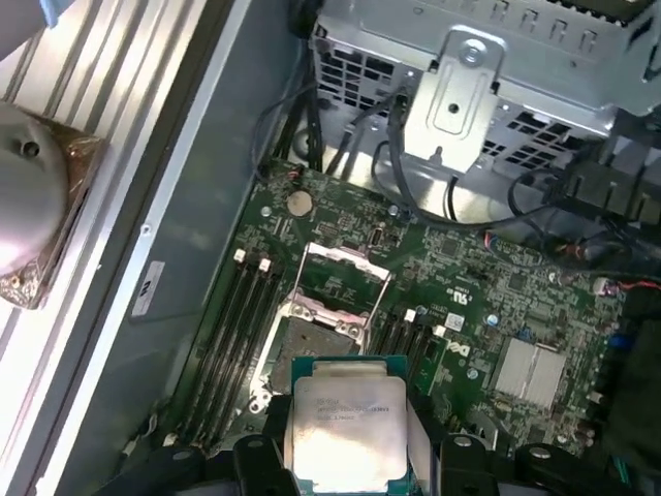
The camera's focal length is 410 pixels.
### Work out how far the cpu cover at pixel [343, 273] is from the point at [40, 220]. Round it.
25 centimeters

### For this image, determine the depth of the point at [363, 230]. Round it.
32 centimeters

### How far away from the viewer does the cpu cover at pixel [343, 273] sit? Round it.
32 centimeters

